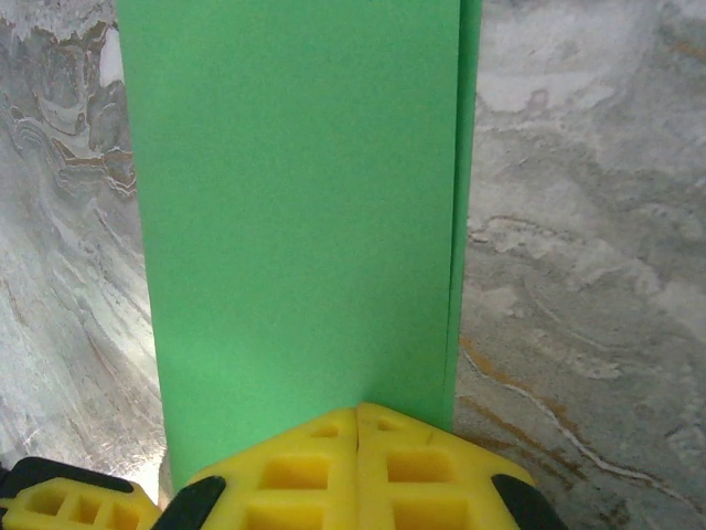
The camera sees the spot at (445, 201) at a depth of 8 centimetres.
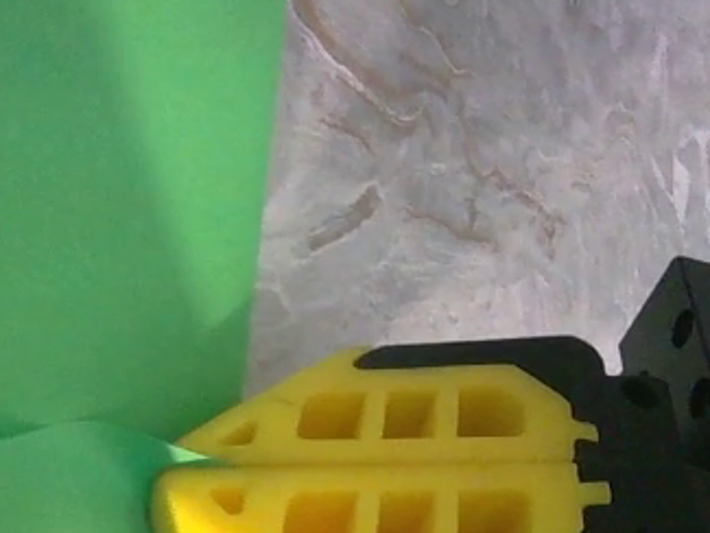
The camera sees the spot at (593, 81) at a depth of 27 centimetres.
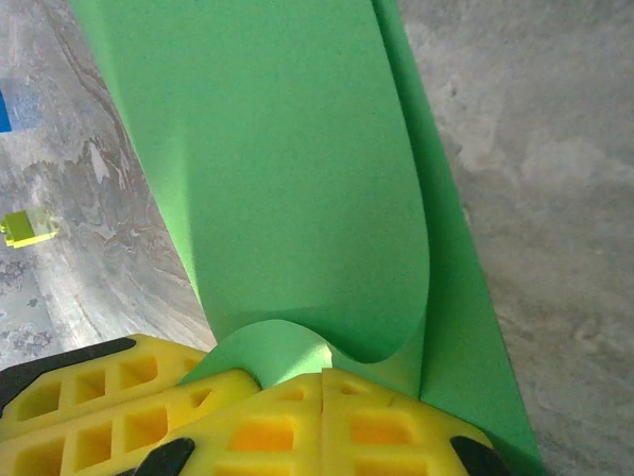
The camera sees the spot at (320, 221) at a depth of 8 centimetres.
